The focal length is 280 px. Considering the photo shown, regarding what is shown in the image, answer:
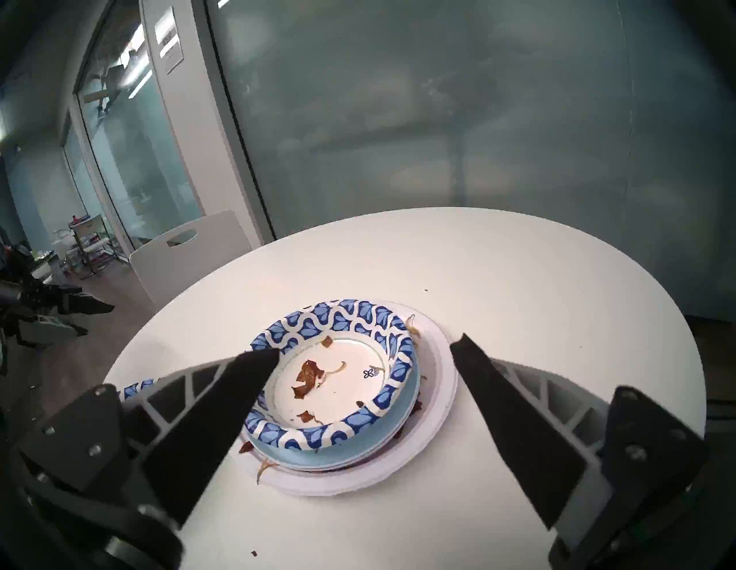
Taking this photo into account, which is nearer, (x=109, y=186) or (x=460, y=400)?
(x=460, y=400)

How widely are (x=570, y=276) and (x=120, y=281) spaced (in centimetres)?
453.9

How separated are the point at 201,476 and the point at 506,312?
0.37 meters

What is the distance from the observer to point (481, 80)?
2.057ft

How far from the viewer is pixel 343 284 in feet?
1.66

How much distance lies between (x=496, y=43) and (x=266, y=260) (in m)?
0.76

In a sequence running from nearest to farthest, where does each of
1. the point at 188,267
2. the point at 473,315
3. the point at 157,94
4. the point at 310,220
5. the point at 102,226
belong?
1. the point at 473,315
2. the point at 188,267
3. the point at 310,220
4. the point at 157,94
5. the point at 102,226

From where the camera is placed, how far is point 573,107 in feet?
1.78

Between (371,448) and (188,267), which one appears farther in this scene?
(188,267)

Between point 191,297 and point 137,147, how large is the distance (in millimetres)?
2226

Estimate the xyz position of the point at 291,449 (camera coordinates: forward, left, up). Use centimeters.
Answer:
(20.1, 5.5, -13.0)

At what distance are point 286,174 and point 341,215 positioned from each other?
30.9cm

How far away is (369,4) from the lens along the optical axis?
652 mm

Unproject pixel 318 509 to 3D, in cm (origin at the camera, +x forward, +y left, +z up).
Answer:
(19.9, 3.7, -18.4)

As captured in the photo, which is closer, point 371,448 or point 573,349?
point 371,448

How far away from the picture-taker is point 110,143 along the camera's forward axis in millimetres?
2285

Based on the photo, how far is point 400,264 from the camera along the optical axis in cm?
52.9

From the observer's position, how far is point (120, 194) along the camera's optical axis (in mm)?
2788

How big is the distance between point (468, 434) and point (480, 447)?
0.053ft

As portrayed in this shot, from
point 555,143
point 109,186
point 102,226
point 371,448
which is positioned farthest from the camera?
point 102,226

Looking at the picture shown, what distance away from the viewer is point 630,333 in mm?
270

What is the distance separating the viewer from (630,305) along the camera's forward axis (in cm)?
30.6

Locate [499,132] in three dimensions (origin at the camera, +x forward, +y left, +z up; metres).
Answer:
(0.670, -0.347, 0.376)
